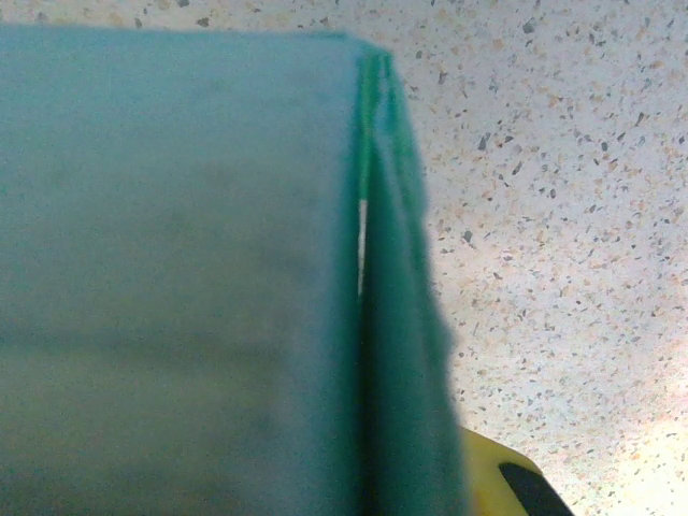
the surface at (141, 160) to the surface at (544, 455) dist - 8.0 inches
shallower of the surface at (544, 455) and the surface at (134, 46) - the surface at (134, 46)
the surface at (562, 360) camera depth - 6.9 inches
depth order the surface at (498, 395) vs the surface at (555, 26) - farther - the surface at (498, 395)
